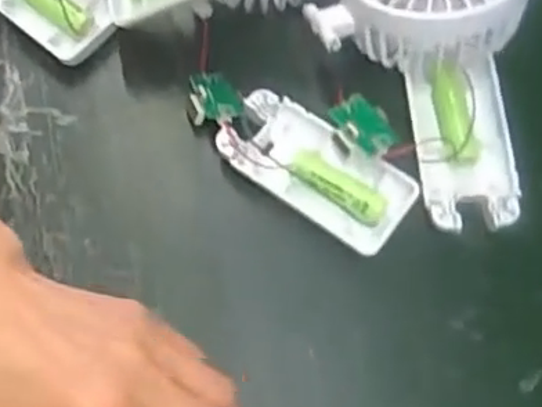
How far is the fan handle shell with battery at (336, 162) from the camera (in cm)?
37.2
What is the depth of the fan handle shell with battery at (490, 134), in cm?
36.9
